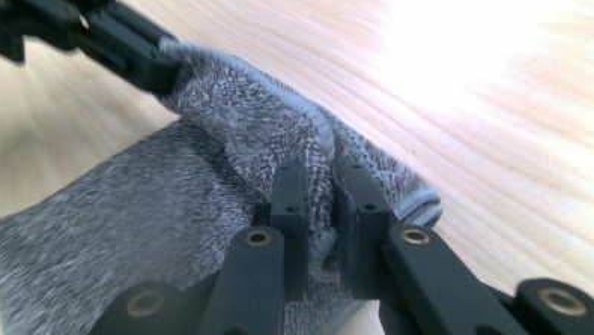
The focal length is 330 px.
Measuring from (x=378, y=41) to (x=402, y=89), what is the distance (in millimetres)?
53

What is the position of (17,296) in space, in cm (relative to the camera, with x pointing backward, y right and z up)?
(-13.5, -11.9, -5.5)

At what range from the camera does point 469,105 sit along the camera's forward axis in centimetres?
18.4

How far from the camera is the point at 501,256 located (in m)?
0.13

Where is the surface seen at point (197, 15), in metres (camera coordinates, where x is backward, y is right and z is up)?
(-0.288, -0.089, 0.135)

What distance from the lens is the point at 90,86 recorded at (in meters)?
0.24

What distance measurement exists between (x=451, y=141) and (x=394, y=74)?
0.06 metres

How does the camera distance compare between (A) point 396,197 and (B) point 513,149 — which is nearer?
(A) point 396,197

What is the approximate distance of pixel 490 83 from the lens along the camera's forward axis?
0.631 feet

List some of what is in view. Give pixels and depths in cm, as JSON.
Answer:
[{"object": "towel", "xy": [160, 205], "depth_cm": 17.2}]

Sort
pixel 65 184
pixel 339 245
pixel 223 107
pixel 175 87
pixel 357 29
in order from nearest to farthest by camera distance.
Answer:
pixel 339 245 → pixel 223 107 → pixel 175 87 → pixel 65 184 → pixel 357 29

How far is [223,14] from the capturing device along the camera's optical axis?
0.28m

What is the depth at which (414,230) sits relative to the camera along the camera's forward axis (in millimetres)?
73

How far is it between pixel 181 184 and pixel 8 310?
0.09 m

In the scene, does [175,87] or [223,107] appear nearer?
[223,107]

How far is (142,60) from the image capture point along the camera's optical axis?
146mm

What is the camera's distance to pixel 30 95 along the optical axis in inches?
9.75

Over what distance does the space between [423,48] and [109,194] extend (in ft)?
0.70
